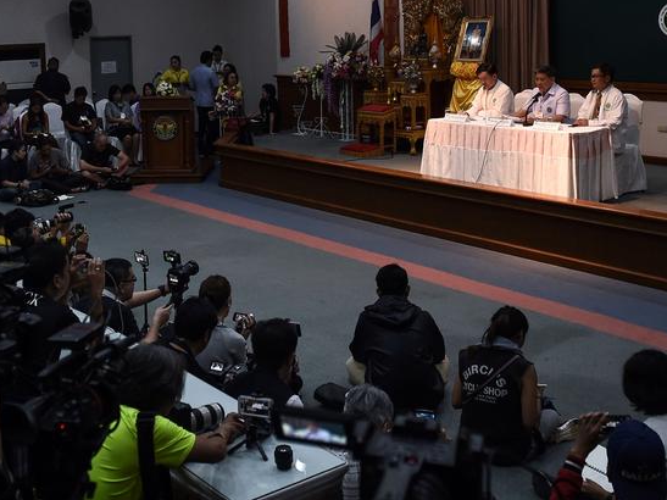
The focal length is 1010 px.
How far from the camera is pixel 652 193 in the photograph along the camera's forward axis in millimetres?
8536

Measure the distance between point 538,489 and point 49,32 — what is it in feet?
38.2

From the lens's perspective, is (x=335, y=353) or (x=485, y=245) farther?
(x=485, y=245)

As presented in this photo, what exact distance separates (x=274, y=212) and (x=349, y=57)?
9.82 feet

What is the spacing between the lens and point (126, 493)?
9.11ft

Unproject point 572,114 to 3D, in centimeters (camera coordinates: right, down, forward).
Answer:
(217, -123, 918)

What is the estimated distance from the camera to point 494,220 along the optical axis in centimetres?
804

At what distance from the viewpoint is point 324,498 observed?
10.1 ft

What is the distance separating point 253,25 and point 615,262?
9037 mm

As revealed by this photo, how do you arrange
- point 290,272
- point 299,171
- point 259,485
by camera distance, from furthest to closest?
point 299,171, point 290,272, point 259,485

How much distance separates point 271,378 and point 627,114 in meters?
5.66

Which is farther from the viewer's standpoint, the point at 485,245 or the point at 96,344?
the point at 485,245

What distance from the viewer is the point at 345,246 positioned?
828cm

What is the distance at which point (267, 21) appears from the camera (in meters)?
14.6

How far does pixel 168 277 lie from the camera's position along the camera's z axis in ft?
14.8

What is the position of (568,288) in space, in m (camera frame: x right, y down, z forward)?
(1.62, 0.26, 7.01)

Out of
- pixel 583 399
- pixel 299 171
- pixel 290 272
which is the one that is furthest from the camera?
pixel 299 171

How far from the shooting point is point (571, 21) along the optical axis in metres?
10.5

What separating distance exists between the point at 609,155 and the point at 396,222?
1895 mm

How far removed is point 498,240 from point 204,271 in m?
2.34

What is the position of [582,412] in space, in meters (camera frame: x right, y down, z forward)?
(1.20, 0.79, 4.92)

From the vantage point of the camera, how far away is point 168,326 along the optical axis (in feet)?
15.0
